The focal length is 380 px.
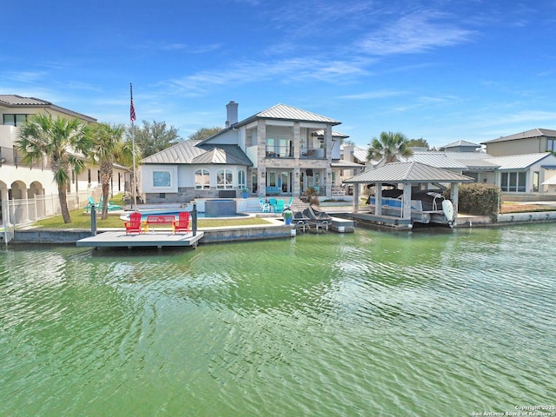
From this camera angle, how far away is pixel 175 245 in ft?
55.9

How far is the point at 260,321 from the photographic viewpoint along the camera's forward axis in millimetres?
9320

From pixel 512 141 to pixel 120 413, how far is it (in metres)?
59.0

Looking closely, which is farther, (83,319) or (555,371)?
(83,319)

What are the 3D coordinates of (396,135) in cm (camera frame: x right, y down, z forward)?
(1186, -726, 3841)

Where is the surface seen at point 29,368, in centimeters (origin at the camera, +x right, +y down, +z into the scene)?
(-461, 297, 711)

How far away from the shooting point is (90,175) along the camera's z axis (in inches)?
1438

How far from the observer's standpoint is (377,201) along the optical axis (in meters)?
28.1

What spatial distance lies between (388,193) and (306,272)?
19.1 m

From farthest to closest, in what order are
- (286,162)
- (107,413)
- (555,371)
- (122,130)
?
(286,162) > (122,130) > (555,371) > (107,413)

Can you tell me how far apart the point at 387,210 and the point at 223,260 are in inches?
656

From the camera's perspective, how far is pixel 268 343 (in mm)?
8086

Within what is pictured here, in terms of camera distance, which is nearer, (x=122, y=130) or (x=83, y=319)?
(x=83, y=319)

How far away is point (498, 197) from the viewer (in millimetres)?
27516

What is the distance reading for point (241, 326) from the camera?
9008mm

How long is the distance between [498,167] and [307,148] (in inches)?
923

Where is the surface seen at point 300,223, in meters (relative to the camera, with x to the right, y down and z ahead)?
(1.36, 0.93, 23.50)

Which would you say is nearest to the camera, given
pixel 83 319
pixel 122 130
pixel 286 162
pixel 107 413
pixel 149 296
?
pixel 107 413

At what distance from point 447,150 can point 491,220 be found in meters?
34.2

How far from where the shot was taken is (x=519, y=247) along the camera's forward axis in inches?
752

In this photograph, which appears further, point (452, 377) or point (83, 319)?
point (83, 319)

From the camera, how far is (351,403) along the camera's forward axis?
600cm

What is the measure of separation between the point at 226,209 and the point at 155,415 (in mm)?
21627
